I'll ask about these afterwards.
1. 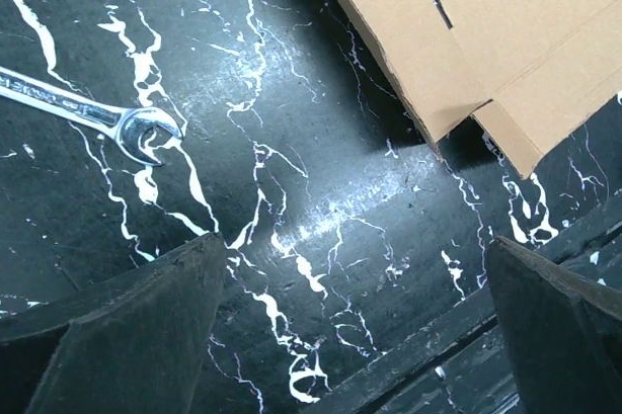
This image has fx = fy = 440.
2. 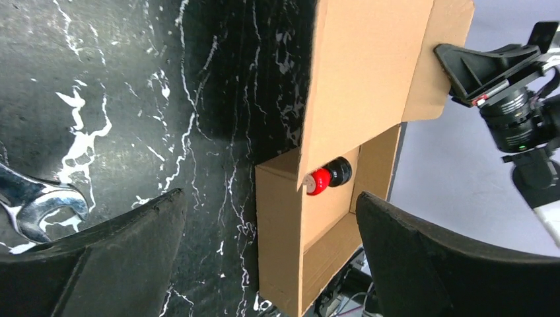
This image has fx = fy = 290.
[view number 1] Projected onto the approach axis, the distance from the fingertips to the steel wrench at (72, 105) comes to 11.4 centimetres.
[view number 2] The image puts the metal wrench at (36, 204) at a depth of 15.4 centimetres.
